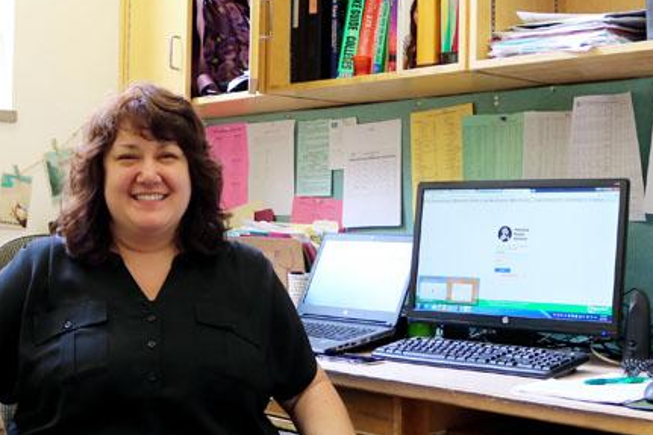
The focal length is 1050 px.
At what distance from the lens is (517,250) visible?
2132 mm

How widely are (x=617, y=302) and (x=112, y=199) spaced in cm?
96

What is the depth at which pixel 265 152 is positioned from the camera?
9.71 feet

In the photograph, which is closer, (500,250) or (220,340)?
(220,340)

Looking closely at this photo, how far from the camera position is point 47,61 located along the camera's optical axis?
2.99 m

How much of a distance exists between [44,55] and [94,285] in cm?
155

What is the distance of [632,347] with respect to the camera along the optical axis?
6.46 ft

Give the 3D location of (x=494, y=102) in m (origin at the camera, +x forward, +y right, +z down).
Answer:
(2.40, 0.39, -0.26)

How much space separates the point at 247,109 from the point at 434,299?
0.93 m

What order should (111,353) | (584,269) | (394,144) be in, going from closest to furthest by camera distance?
(111,353) < (584,269) < (394,144)

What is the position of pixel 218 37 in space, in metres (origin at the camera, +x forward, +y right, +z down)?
(2.76, -0.28, -0.47)

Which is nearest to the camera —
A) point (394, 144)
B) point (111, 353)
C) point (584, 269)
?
point (111, 353)

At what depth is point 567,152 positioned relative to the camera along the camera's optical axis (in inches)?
88.9

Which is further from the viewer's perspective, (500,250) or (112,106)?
(500,250)

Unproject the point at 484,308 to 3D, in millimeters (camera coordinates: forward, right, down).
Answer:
(2162, 328, 189)

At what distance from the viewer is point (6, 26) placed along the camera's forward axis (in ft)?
9.74

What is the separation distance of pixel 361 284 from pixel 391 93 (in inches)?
18.2

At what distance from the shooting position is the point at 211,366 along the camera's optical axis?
1.55 m

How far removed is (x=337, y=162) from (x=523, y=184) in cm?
72

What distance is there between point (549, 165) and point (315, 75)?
1.95 ft

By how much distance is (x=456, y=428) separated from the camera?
1930mm

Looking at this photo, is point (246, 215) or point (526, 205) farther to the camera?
point (246, 215)

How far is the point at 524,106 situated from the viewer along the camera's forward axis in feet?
7.69
